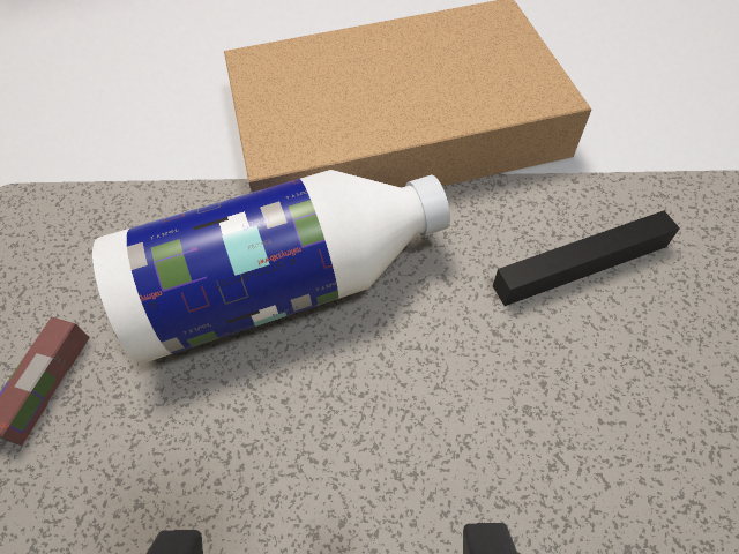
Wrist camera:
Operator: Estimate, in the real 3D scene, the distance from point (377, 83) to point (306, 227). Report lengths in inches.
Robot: 5.2
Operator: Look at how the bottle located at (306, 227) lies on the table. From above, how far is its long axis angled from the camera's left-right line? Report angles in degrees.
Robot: 20
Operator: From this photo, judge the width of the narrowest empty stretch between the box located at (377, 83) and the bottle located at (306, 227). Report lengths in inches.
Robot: 0.4
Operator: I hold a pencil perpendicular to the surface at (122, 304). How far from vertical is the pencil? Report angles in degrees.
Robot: 39
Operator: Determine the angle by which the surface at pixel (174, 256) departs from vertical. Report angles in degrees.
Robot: 74
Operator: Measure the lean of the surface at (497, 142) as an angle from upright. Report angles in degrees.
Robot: 0
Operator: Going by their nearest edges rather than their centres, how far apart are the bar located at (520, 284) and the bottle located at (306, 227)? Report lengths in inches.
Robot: 1.3
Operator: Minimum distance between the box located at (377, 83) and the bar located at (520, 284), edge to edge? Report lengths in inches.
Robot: 2.6
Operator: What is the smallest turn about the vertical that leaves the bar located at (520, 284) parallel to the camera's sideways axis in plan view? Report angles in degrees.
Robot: 21
